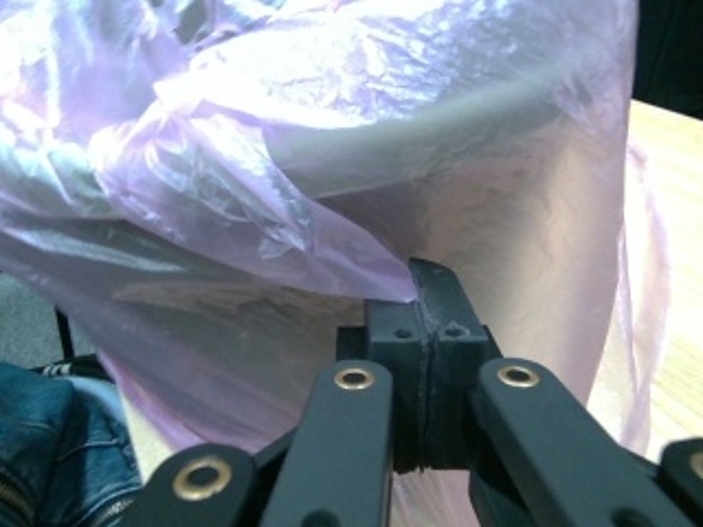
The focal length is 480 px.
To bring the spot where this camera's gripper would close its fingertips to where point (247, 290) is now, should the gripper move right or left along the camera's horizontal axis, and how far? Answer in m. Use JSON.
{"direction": "left", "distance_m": 0.037}

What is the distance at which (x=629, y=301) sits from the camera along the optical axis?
1.006ft

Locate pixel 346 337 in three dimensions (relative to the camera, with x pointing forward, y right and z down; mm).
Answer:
(92, -1, 14)

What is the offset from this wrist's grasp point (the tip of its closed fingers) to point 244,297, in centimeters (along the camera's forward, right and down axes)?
(0.6, -3.8, 0.2)

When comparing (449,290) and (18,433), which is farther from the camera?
(18,433)

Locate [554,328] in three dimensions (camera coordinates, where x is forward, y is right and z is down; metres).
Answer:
(0.160, 0.069, 0.022)

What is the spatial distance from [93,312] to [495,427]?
107 millimetres

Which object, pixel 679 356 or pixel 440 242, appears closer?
pixel 440 242

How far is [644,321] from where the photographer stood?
0.294 metres

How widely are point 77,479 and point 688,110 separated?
7.222 feet

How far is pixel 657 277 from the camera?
1.059 ft

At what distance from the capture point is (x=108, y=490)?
259mm

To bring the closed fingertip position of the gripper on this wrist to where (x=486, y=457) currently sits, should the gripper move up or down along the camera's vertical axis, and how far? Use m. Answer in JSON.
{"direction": "down", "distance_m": 0.023}

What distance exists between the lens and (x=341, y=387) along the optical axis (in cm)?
6.8

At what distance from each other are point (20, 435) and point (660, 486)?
0.916 feet

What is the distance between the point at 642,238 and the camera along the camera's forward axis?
357 mm

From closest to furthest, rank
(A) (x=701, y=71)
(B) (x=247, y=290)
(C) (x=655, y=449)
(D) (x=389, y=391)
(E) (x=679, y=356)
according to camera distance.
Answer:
(D) (x=389, y=391), (B) (x=247, y=290), (C) (x=655, y=449), (E) (x=679, y=356), (A) (x=701, y=71)

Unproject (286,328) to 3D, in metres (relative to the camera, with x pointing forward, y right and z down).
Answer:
(0.124, -0.017, 0.017)

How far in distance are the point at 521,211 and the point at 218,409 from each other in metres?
0.105

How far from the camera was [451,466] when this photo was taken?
3.19 inches

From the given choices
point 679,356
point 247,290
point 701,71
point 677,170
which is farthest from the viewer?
point 701,71

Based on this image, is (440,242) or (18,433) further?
(18,433)

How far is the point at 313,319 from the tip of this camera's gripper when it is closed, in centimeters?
2.5

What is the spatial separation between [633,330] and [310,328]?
0.250m

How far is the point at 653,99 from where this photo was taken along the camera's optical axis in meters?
1.583

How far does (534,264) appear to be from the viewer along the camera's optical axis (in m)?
0.143

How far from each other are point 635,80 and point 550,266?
1783mm
